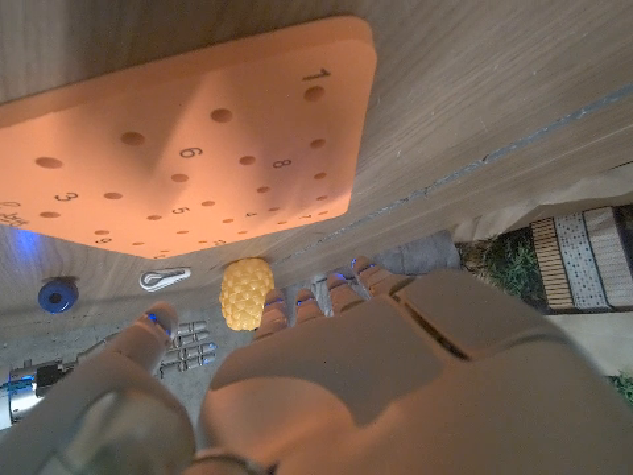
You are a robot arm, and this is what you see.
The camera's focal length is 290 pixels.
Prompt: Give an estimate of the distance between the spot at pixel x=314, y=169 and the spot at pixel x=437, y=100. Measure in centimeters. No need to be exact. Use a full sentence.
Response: Taking depth into account, the spot at pixel x=314, y=169 and the spot at pixel x=437, y=100 are 8 centimeters apart.

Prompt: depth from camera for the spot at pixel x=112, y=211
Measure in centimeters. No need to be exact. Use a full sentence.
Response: From the viewpoint of this photo, the spot at pixel x=112, y=211 is 18 centimeters away.

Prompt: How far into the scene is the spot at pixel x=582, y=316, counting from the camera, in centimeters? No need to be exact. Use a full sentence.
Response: In this image, the depth of the spot at pixel x=582, y=316 is roughly 42 centimeters.

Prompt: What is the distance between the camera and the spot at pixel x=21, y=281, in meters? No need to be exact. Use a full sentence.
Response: Seen from the camera, the spot at pixel x=21, y=281 lies at a depth of 0.31 meters.

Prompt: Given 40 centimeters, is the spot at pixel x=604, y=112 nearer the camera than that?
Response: yes

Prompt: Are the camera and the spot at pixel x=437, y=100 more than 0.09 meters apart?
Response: yes

